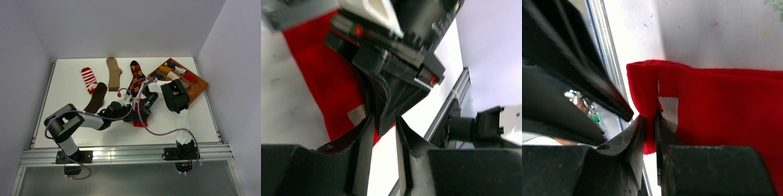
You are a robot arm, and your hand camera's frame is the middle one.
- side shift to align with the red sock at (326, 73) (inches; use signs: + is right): -2.4
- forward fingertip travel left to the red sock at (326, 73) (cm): 4.1
